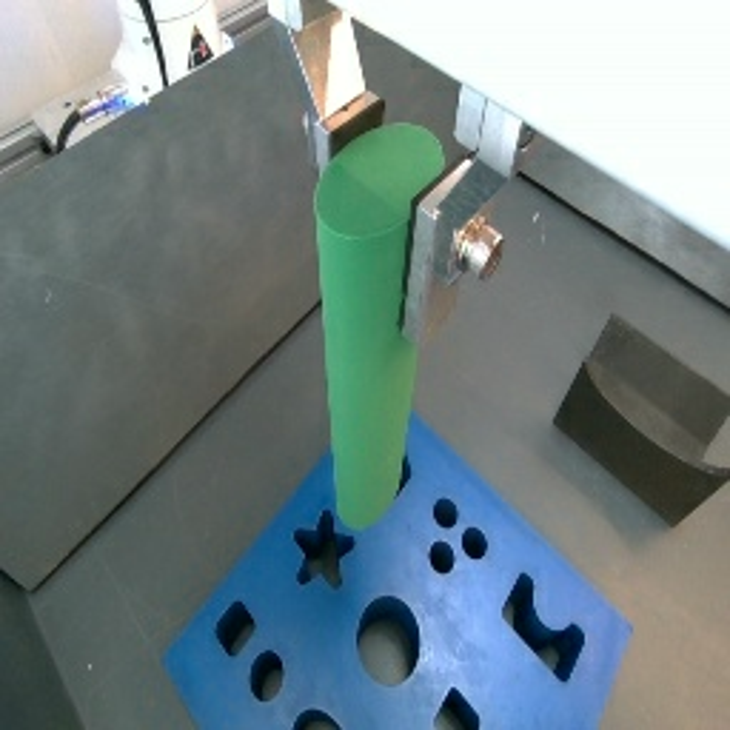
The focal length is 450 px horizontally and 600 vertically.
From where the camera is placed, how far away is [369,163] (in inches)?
5.00

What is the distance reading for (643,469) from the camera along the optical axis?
38.0 centimetres

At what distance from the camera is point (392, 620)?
34.8cm

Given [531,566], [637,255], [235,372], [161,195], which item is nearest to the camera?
[531,566]

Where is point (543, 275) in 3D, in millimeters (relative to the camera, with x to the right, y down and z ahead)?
(221, -82, 526)

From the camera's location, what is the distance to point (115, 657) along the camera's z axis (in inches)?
13.51

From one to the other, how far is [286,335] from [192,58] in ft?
0.959

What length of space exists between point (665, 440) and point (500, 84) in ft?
1.455

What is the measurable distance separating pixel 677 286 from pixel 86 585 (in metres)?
0.651

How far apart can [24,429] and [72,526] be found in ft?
0.236

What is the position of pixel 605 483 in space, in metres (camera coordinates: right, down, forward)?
(0.229, 0.079, 0.406)

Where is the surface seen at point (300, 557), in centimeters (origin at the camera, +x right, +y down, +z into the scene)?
(-4.1, 10.4, 32.8)

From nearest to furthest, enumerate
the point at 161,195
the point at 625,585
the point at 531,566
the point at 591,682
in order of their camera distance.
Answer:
the point at 591,682 < the point at 531,566 < the point at 625,585 < the point at 161,195

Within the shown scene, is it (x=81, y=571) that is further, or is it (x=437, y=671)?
(x=81, y=571)

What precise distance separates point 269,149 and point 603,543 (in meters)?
0.421

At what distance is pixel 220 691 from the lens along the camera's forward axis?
28.8cm

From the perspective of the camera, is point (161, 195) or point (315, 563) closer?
point (315, 563)

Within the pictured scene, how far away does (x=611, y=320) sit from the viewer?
44.8cm

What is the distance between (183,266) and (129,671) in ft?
0.846

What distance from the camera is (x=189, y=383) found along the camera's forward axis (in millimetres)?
423

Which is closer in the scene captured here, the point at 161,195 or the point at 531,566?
the point at 531,566

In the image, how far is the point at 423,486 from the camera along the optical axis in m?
0.353

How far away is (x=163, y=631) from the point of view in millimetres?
352
